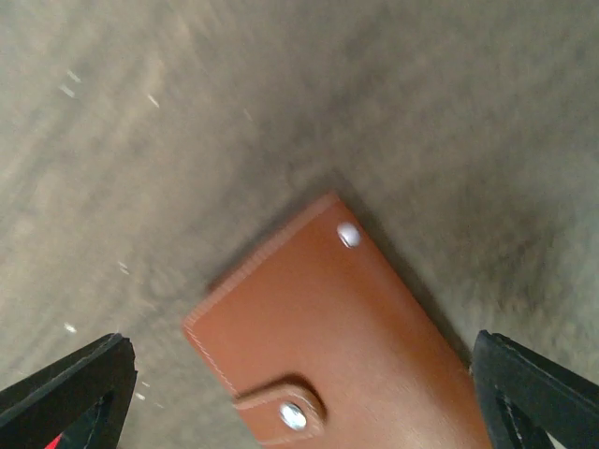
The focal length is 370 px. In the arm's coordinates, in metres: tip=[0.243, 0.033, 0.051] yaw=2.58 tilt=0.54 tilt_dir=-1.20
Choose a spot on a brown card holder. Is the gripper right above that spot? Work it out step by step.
Brown card holder: pixel (328, 355)
Where the gripper would land: (335, 324)
Gap right in the image ~ -0.002 m
Gap up in the image ~ -0.012 m
Image right, in the arm's axes = (cos(yaw), sin(yaw)) = (cos(2.58), sin(2.58)) = (-0.846, 0.533)
Image up, in the arm's axes = (-sin(yaw), cos(yaw)) = (-0.533, -0.846)
Move = gap right * image right + gap up * image up = -0.002 * (-0.846, 0.533) + (-0.012) * (-0.533, -0.846) = (0.008, 0.009) m
Target = tip + move = (0.243, 0.033) + (0.008, 0.009) = (0.251, 0.042) m
Length of the move = sqrt(0.008**2 + 0.009**2) = 0.012 m
Lined up (within 0.02 m)? 0.012 < 0.02, so yes
